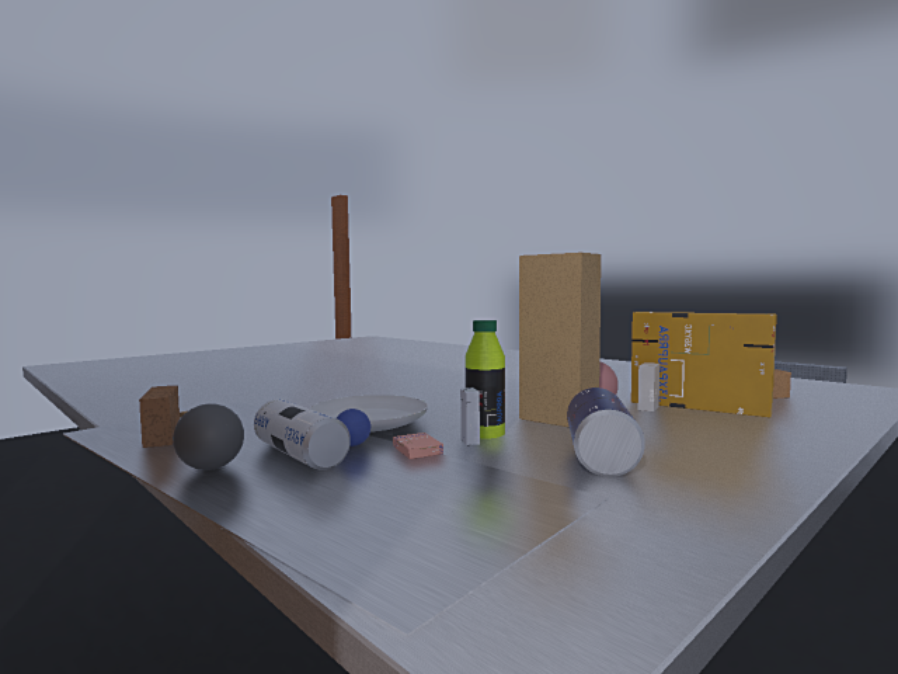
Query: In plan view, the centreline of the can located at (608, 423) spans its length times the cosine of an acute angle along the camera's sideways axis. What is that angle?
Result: 81 degrees
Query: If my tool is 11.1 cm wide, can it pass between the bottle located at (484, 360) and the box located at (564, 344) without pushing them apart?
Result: nope
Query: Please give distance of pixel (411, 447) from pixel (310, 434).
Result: 11.1 cm
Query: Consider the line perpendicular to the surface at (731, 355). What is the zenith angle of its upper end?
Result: 90 degrees
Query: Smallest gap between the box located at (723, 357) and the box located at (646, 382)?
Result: 1.4 cm
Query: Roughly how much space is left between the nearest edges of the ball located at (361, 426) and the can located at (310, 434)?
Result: 1.5 cm
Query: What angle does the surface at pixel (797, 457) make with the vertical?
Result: 90 degrees
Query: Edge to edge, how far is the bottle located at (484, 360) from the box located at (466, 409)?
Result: 0.7 cm
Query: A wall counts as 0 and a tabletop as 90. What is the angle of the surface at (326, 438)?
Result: 0 degrees
